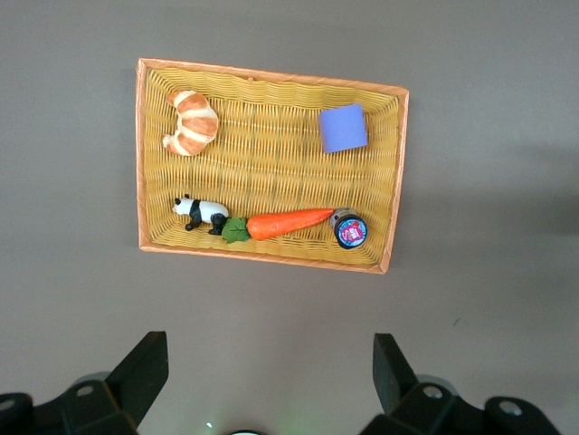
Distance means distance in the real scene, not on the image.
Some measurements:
Query: What is the direct line distance between the spot at [278, 307] and the spot at [99, 314]?
Result: I'd say 32.5 cm.
Query: From this vantage point, how far off is the spot at [212, 17]?
Result: Approximately 54.3 cm.
Query: depth from camera for the spot at [278, 307]
Result: About 63.4 cm.
Query: How far back from the lens is the spot at [339, 314]?
Result: 63.8 cm, roughly.
Query: Give me the range from the camera to the spot at [99, 314].
Result: Somewhere near 63.1 cm.
Query: What's the depth to the spot at [369, 117]?
Result: Estimated at 56.3 cm.
Query: distance camera the spot at [0, 274]
Result: The depth is 61.3 cm.
Query: Along the viewing direction, how far away is the spot at [558, 171]?
Result: I'd say 59.6 cm.
